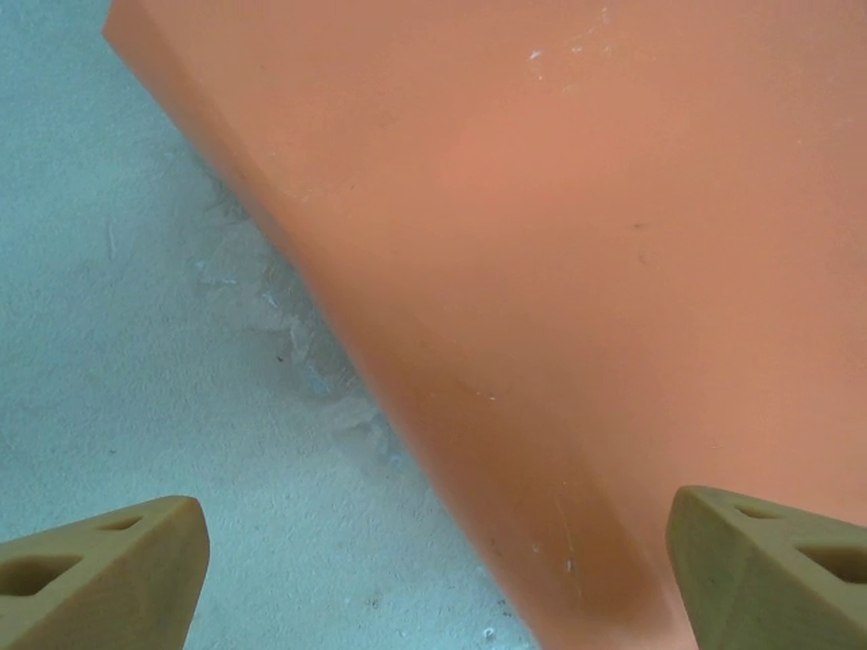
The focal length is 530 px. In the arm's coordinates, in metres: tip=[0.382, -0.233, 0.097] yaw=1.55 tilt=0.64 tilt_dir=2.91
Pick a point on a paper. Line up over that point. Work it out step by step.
Paper: pixel (583, 271)
Going straight down, the gripper lands at: (394, 467)
Error right in the picture ≈ 0.036 m
Error up in the picture ≈ 0.050 m
Picture right, in the arm's axes = (cos(yaw), sin(yaw)) = (cos(1.55), sin(1.55)) = (0.021, 1.000)
Picture up, in the arm's axes = (-sin(yaw), cos(yaw)) = (-1.000, 0.021)
Move = error right × picture right + error up × picture up = 0.036 × (0.021, 1.000) + 0.050 × (-1.000, 0.021) = (-0.049, 0.037) m
New position = tip + move = (0.382, -0.233) + (-0.049, 0.037) = (0.333, -0.196) m
Distance to move = √((-0.049)² + 0.037²) = 0.061 m
Lined up to begin with (within 0.02 m)? 0.061 ≥ 0.02, so no
